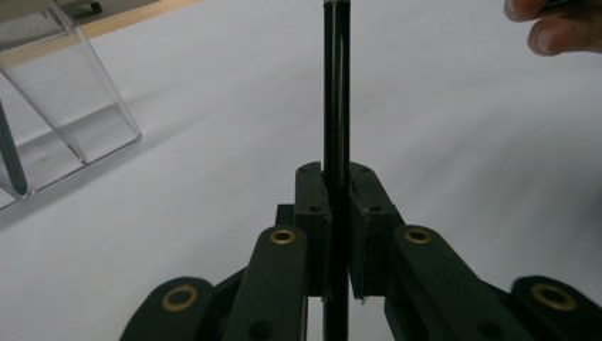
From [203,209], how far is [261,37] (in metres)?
0.215

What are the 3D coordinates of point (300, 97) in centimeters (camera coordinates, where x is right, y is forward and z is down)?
(-0.1, 26.2, -6.2)

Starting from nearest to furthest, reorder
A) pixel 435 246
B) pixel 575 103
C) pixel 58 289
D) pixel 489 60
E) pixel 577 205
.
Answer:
pixel 435 246
pixel 58 289
pixel 577 205
pixel 575 103
pixel 489 60

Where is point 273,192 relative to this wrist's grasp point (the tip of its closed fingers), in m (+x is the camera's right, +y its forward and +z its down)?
(-0.028, 0.086, 0.007)

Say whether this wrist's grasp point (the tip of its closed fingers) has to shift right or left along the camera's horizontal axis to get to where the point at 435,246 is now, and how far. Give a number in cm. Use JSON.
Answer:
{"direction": "right", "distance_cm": 1.7}

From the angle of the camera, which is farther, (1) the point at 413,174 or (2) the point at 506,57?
(2) the point at 506,57

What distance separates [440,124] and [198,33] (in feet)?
0.882

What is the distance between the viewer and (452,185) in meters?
0.199

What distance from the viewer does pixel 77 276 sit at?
16.7cm

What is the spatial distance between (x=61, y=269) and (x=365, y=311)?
16.7cm

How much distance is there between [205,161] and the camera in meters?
0.219

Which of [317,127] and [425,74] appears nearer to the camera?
[317,127]

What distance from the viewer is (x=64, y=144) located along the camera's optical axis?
0.197 metres

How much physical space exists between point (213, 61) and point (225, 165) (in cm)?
13.7

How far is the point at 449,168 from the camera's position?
208 millimetres

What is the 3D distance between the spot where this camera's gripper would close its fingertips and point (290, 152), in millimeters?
112

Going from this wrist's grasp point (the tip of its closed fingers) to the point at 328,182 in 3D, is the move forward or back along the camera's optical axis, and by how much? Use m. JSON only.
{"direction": "back", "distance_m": 0.032}

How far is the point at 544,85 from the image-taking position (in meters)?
0.262

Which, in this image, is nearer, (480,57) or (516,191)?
(516,191)

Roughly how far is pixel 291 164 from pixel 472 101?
0.160m

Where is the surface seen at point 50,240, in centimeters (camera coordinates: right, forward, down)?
(-15.0, 18.2, 4.2)

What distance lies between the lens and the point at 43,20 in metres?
0.191

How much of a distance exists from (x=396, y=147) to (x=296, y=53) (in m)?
0.150

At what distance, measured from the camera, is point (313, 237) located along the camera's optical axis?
7.1cm

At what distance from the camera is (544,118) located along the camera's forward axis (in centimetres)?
23.6

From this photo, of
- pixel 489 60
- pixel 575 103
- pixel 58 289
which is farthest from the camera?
pixel 489 60

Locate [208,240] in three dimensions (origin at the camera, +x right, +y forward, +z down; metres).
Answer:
(-0.055, 0.179, 0.041)
